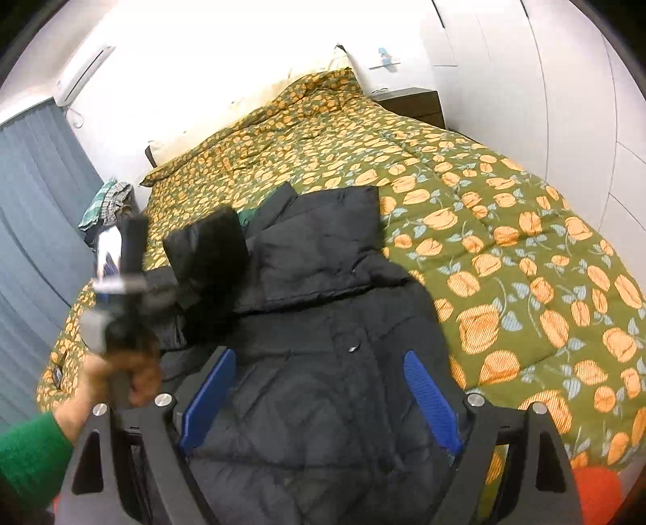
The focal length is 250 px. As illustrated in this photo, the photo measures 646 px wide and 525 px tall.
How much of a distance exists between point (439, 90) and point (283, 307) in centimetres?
201.9

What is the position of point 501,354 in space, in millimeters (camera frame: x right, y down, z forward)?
(164, 68, 172)

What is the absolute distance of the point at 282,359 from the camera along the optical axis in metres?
0.22

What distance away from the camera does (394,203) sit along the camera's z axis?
37.6cm

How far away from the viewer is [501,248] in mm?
240

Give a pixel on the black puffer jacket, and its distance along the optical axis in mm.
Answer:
(323, 364), 202 mm

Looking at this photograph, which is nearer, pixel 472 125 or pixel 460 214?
pixel 460 214

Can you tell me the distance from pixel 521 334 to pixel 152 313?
12.86 inches

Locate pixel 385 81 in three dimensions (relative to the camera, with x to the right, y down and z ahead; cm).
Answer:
(48.1, -142.1, 131.8)

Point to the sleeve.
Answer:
(210,258)

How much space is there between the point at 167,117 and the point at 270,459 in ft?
7.11

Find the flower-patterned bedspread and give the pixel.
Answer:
(505, 242)

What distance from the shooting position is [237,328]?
28.7 cm

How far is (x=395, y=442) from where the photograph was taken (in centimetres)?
12.2

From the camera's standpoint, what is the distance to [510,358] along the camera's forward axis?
16.5 centimetres

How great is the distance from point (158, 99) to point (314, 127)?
1.41 metres

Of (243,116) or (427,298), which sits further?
(243,116)

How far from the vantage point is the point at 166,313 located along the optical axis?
7.23 inches

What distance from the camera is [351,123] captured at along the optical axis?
855 millimetres

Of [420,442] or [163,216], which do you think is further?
[163,216]
